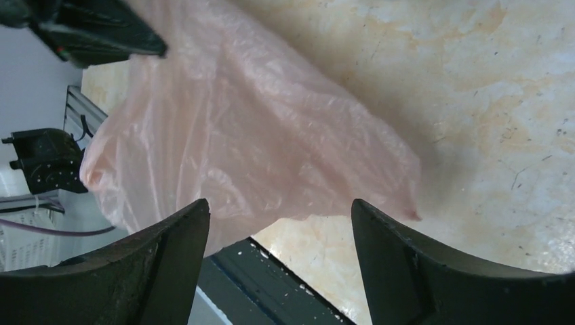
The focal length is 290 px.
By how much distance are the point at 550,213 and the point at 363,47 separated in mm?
186

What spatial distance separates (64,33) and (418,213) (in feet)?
1.046

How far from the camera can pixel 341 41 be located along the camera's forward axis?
27.1 centimetres

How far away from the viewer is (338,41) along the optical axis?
27.2 cm

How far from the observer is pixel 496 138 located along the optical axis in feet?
0.679

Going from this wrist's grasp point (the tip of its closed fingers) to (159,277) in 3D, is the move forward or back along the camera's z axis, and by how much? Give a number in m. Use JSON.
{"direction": "back", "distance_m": 0.060}

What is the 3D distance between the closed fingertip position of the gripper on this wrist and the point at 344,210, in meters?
0.115

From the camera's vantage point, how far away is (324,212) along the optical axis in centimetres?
25.6

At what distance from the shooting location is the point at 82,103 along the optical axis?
618mm

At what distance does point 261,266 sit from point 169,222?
25.9 cm

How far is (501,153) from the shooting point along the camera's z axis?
0.674 ft

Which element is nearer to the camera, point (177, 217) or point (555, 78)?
point (177, 217)

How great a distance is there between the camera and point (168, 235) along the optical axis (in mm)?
96

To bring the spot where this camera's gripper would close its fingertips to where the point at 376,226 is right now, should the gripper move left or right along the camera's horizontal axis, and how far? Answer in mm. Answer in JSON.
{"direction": "right", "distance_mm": 38}

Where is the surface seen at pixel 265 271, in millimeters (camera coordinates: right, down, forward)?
(-26, 126, 342)

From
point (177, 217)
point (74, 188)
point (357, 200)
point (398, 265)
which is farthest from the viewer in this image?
point (74, 188)

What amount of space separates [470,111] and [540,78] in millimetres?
43

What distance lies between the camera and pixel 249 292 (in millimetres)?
359

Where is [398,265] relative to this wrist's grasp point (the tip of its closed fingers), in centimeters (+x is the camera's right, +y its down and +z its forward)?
(3.8, 1.0, -6.0)

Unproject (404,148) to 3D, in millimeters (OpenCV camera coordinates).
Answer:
(89, -12, 223)

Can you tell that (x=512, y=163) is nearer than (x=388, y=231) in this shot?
No

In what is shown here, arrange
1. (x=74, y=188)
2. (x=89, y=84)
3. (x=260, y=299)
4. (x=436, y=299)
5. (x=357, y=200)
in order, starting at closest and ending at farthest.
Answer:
(x=436, y=299) → (x=357, y=200) → (x=260, y=299) → (x=74, y=188) → (x=89, y=84)

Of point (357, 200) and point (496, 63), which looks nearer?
point (357, 200)

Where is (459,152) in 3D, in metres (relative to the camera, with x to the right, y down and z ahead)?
(0.130, -0.009, 0.221)

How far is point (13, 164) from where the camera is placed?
0.367 meters

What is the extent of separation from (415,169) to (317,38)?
157mm

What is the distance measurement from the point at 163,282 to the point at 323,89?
19.4 centimetres
